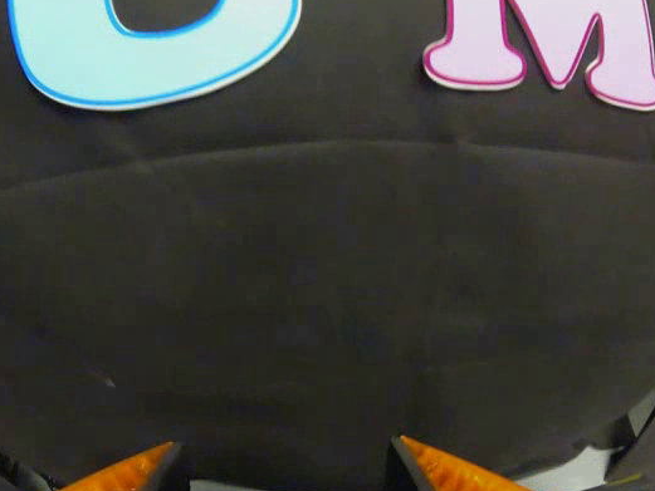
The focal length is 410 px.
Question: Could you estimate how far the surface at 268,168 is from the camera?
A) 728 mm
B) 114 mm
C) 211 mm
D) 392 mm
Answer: D

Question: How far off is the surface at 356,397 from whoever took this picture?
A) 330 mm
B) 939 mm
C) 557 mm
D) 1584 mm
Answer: C

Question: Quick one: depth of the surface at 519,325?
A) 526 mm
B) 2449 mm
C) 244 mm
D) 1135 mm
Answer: A

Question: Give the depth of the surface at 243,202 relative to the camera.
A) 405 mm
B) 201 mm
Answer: A

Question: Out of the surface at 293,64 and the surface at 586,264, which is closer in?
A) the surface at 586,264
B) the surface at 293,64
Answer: B

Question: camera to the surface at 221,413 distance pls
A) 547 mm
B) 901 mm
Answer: A

